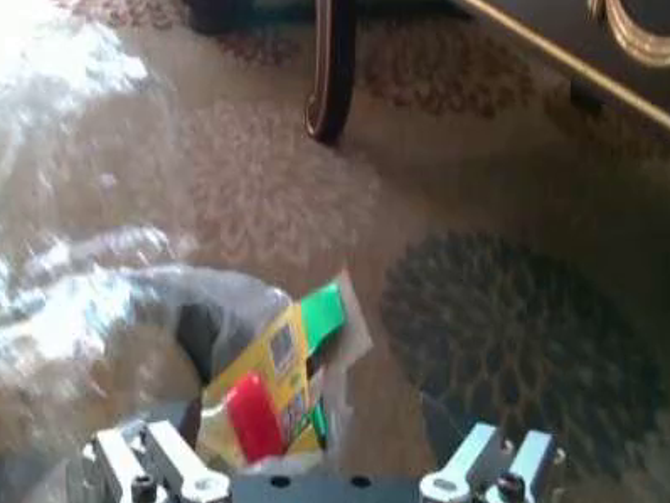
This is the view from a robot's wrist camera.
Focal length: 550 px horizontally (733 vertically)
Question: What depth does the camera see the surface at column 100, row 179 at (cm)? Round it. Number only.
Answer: 88

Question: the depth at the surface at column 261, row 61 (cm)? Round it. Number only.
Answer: 129

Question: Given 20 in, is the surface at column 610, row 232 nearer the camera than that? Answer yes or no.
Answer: No

